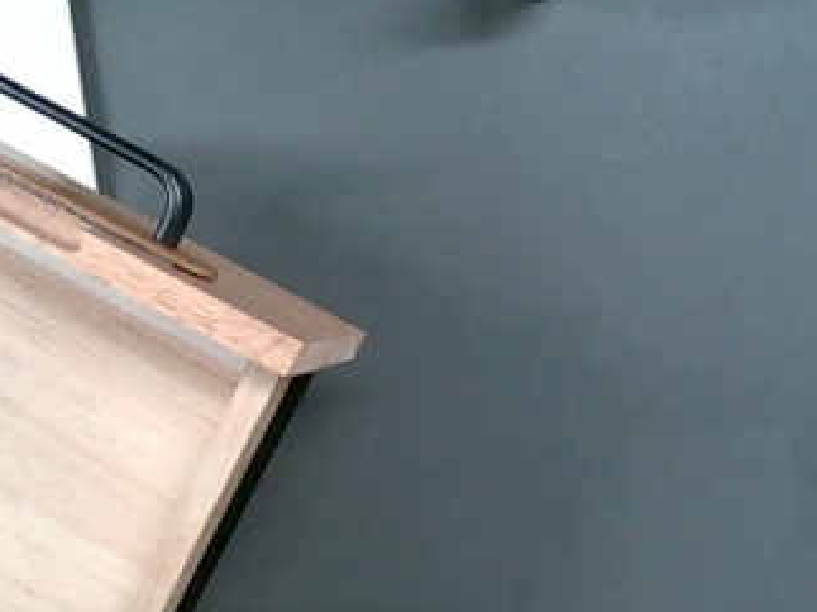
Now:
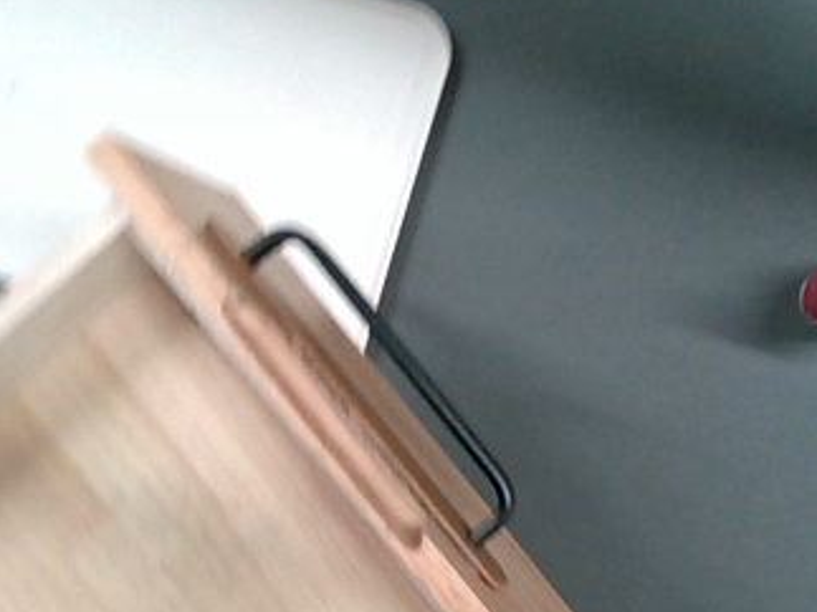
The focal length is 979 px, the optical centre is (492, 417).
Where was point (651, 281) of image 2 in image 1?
[345, 18]
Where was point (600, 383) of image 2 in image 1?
[341, 140]
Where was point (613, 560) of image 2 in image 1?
[430, 310]
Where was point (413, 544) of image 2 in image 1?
[76, 249]
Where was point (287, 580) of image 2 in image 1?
[43, 401]
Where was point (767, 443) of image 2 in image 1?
[525, 129]
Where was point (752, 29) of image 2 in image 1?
out of view
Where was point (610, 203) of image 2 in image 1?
out of view
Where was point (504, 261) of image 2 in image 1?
[196, 61]
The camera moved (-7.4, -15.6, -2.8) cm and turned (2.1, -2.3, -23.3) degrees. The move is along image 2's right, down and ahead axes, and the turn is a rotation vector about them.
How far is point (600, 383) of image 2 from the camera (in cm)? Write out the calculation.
In image 1: (341, 140)
Lens distortion: small
Corrected for the turn = (341, 140) rotated by (-2.1, 2.3, 23.3) degrees = (494, 150)
Shift in y = 150 - 383 = -233 px
Pixels from centre = 150 - 417 = -267 px
Depth = (focal length × move down - pixels from centre × move ahead) / shift = (979 × (-15.6) - (-267) × (-2.8)) / (-233) = (-15272.4 - 747.6) / (-233) = -16020 / (-233) = 68.8 cm
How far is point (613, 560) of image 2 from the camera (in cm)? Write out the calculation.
In image 1: (430, 310)
Lens distortion: small
Corrected for the turn = (430, 310) rotated by (-2.1, 2.3, 23.3) degrees = (508, 337)
Shift in y = 337 - 560 = -223 px
Pixels from centre = 337 - 417 = -80 px
Depth = (focal length × move down - pixels from centre × move ahead) / shift = (979 × (-15.6) - (-80) × (-2.8)) / (-223) = (-15272.4 - 224) / (-223) = -15496.4 / (-223) = 69.5 cm
